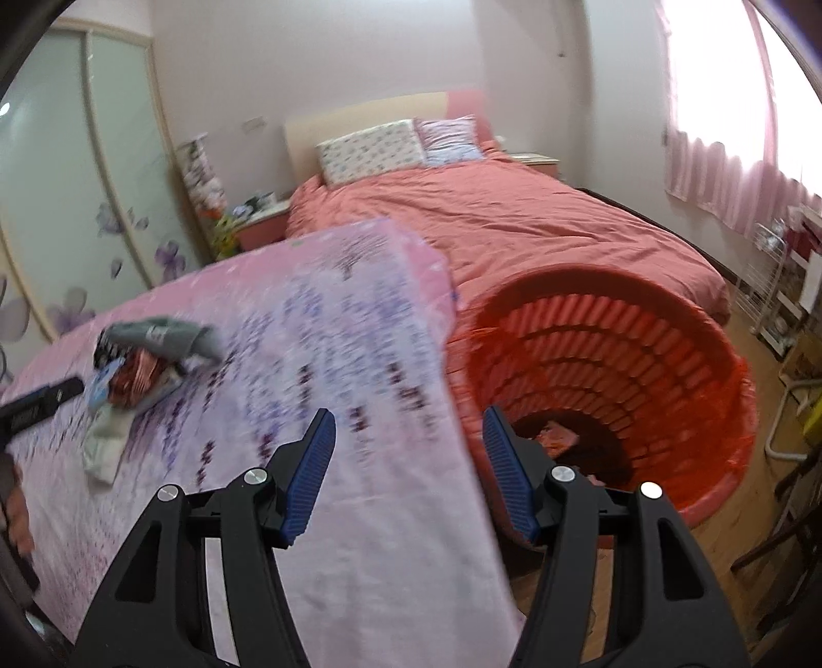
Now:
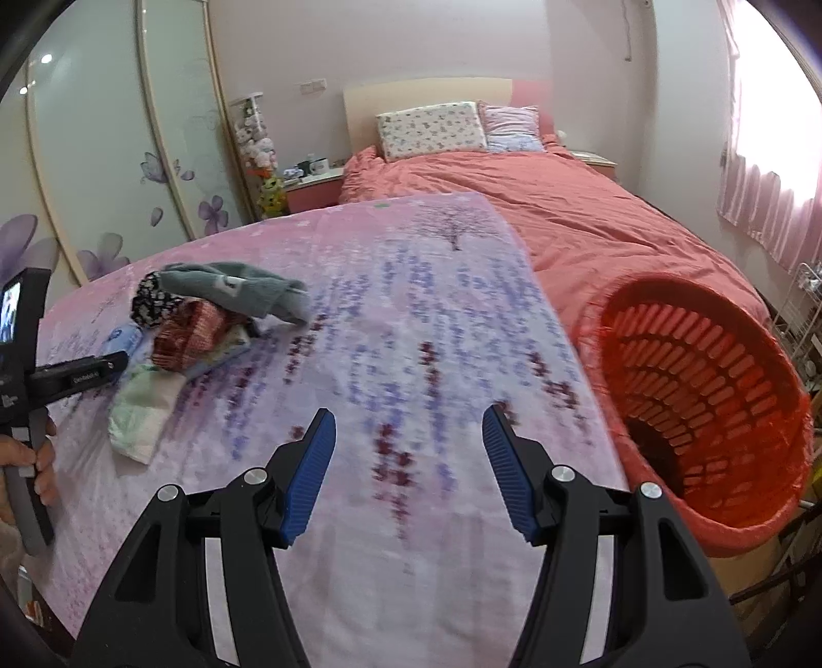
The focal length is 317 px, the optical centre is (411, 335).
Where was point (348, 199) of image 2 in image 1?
[292, 233]
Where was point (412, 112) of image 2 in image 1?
[350, 138]
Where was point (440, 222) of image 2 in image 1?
[341, 253]
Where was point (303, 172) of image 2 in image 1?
[252, 209]
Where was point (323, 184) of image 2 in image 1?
[271, 219]
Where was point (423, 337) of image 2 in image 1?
[303, 361]
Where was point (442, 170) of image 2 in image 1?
[382, 192]
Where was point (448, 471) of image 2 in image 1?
hidden
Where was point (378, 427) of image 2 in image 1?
[262, 437]
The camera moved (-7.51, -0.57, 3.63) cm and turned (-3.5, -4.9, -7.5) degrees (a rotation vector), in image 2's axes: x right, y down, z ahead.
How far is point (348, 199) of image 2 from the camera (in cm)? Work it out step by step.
Same point in image 1: (292, 233)
Lens distortion: too large to triangulate
Depth by eye ≈ 132.7 cm
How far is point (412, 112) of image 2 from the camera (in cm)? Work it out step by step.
Same point in image 1: (350, 138)
Lens distortion: too large to triangulate
Depth by eye ≈ 166.5 cm
